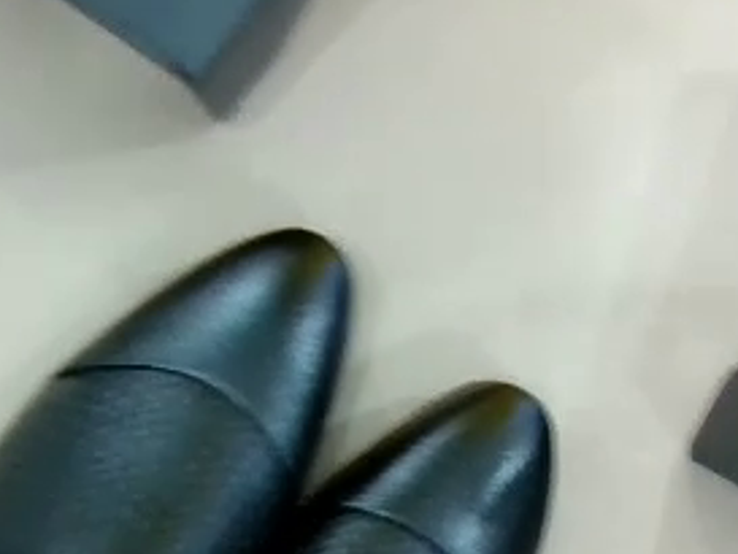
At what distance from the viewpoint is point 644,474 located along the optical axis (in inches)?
13.49

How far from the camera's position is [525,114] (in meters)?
0.369

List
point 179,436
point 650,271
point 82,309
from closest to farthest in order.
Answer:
point 179,436 < point 82,309 < point 650,271

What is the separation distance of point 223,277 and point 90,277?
5.8 centimetres

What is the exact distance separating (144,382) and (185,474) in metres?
0.032

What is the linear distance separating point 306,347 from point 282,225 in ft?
0.207

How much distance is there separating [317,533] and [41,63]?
0.196 meters

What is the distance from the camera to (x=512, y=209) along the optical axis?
1.173 feet

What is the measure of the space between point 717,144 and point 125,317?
245mm

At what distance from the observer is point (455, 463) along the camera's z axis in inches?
11.38

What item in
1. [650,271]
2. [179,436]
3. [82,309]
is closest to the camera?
[179,436]

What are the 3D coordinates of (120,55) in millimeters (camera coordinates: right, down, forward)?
(-88, -82, 344)

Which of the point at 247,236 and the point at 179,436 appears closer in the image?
the point at 179,436

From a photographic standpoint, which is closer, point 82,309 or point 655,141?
point 82,309

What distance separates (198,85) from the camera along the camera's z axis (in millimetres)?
291

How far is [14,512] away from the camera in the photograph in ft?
0.805

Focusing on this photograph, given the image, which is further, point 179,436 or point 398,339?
point 398,339

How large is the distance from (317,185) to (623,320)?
0.400ft

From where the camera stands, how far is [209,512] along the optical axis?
256 mm

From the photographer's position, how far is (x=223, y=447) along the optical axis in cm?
26.8

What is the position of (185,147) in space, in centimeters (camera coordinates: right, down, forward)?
(-6.4, -4.6, 34.0)

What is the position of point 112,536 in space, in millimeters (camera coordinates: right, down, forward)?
(-66, 67, 240)

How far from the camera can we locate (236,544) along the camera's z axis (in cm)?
25.8
